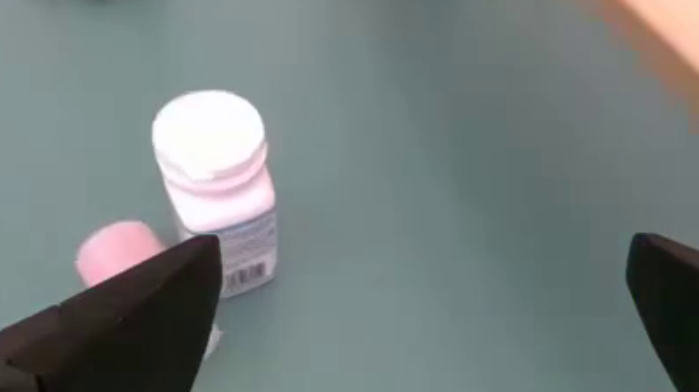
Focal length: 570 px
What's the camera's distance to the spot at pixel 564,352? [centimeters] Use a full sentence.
The z-distance from the camera to the spot at pixel 564,352 is 25.5 cm.
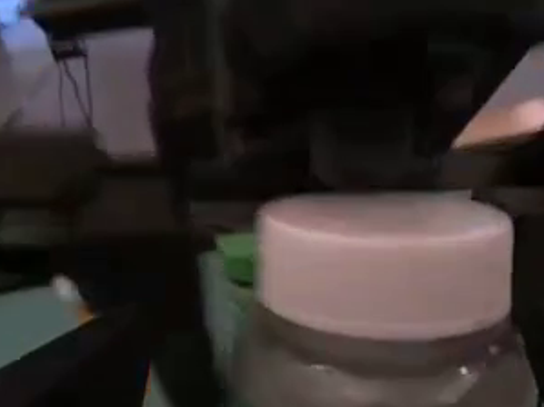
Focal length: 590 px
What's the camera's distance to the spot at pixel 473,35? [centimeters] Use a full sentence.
The z-distance from the camera to the spot at pixel 473,35 is 10.2 cm.
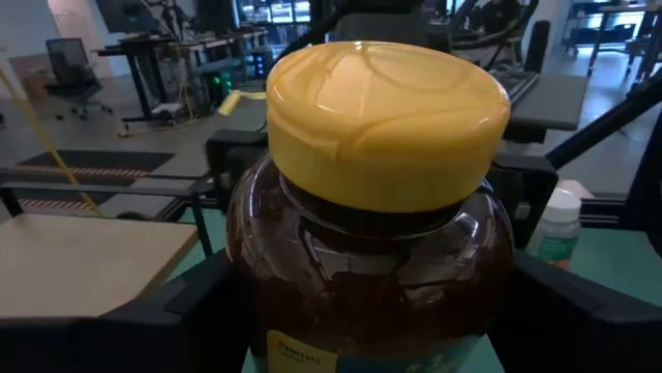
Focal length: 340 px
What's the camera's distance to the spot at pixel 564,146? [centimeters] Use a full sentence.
The z-distance from the camera to the spot at pixel 564,146 is 45.1 cm.
